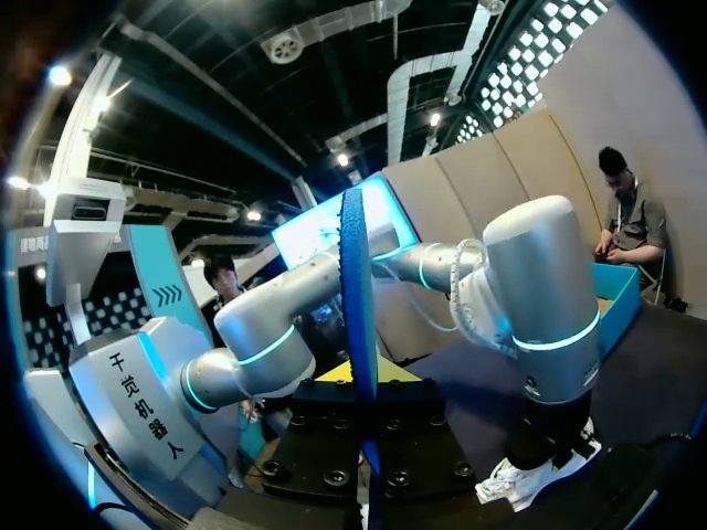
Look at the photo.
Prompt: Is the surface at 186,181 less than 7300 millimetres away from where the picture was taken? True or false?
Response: true

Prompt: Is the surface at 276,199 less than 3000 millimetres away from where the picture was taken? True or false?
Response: false

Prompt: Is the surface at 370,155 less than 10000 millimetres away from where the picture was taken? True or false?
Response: true

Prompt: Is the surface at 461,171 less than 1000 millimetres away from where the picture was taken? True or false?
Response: false

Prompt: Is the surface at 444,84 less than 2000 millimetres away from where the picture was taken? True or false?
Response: false

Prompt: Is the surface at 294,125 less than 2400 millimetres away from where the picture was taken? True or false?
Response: false

